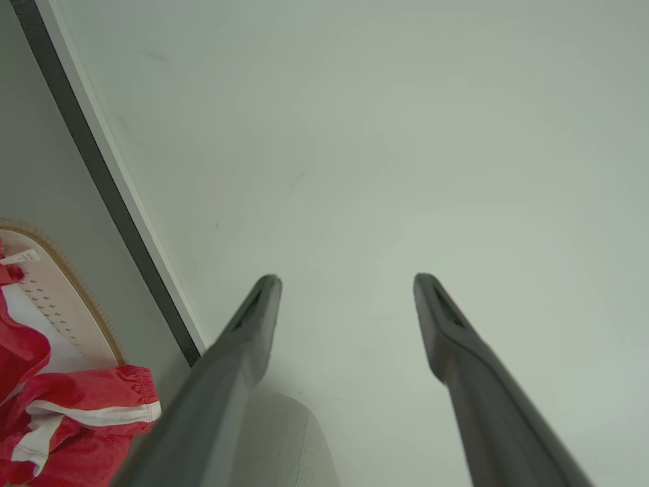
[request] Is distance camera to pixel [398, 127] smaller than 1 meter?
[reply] Yes
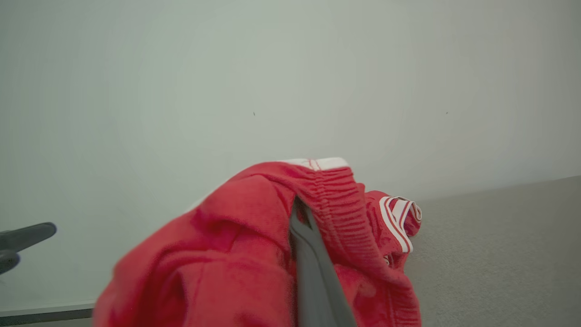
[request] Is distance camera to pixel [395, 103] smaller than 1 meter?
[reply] Yes
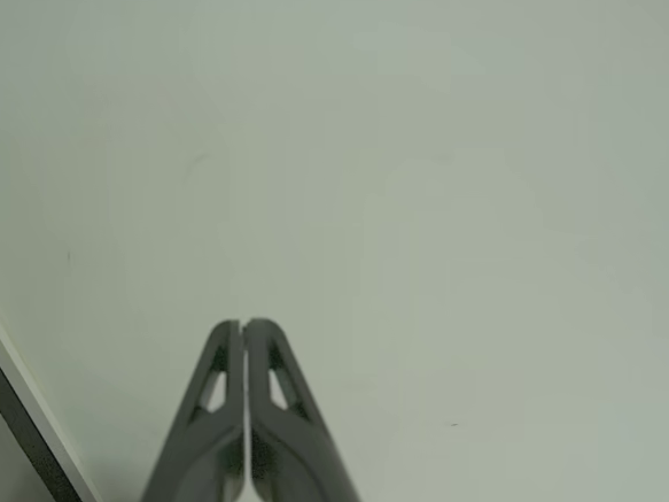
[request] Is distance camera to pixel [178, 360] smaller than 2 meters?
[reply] Yes
